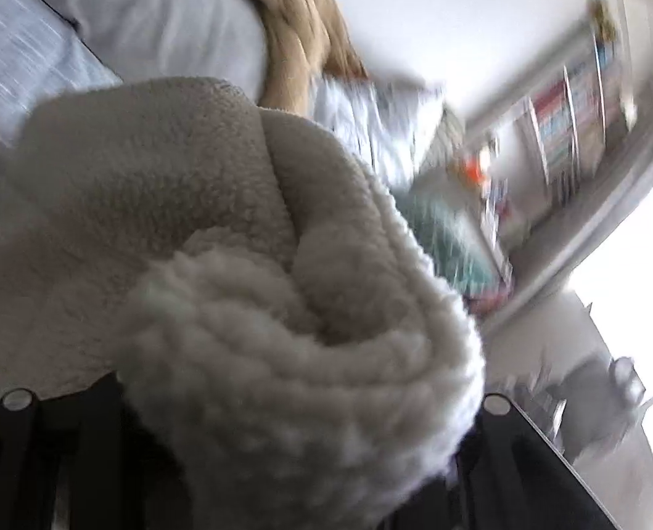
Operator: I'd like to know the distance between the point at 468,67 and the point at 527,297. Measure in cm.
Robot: The distance is about 147.6 centimeters.
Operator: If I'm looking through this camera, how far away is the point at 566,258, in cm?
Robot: Maybe 213.6 centimeters.
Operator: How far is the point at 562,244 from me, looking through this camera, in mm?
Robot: That's 2136 millimeters.
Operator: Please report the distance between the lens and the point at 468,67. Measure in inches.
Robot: Around 53.6 inches.
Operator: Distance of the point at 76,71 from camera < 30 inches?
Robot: Yes
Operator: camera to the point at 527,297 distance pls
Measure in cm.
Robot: Around 218.5 centimeters.
